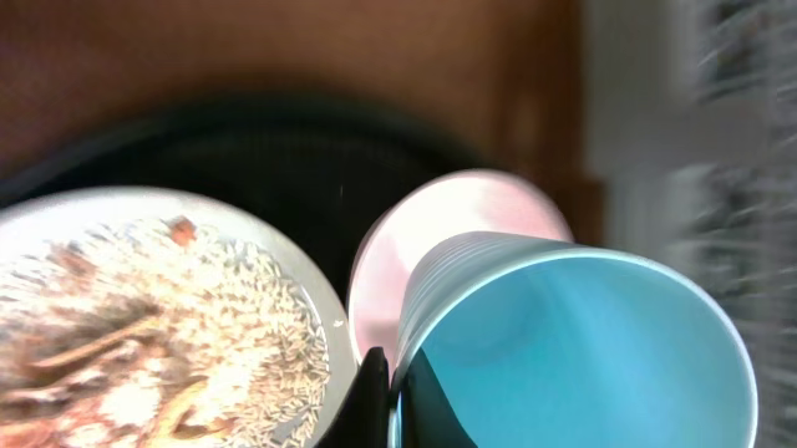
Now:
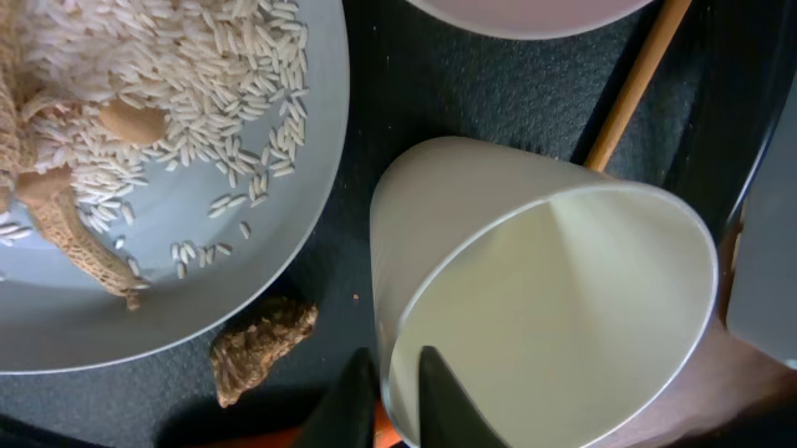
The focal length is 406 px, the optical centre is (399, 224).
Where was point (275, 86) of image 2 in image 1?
[304, 403]
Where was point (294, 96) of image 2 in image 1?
[313, 409]
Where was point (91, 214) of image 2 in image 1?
out of view
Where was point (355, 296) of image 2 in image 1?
out of view
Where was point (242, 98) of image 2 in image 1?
[282, 410]
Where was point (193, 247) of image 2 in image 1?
out of view
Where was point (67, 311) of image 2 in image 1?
out of view
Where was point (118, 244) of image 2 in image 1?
out of view
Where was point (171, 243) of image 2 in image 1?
out of view
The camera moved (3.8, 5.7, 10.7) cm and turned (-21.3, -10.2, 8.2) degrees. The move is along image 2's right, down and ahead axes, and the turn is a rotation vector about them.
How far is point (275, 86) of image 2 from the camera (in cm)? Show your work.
In image 1: (304, 403)
Lens distortion: small
Corrected for the turn = (304, 403) rotated by (21.3, 10.2, -8.2) degrees = (397, 245)
Disparity in y = 245 − 86 = 159 px
Pixels from centre = 245 − 224 = 21 px
Depth = (focal length × move down − pixels from centre × move ahead) / disparity = (406 × 5.7 − 21 × 10.7) / 159 = (2314.2 − 224.7) / 159 = 2089.5 / 159 = 13.1 cm
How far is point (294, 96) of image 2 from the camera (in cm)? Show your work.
In image 1: (313, 409)
Lens distortion: small
Corrected for the turn = (313, 409) rotated by (21.3, 10.2, -8.2) degrees = (405, 249)
Disparity in y = 249 − 96 = 153 px
Pixels from centre = 249 − 224 = 25 px
Depth = (focal length × move down − pixels from centre × move ahead) / disparity = (406 × 5.7 − 25 × 10.7) / 153 = (2314.2 − 267.5) / 153 = 2046.7 / 153 = 13.4 cm
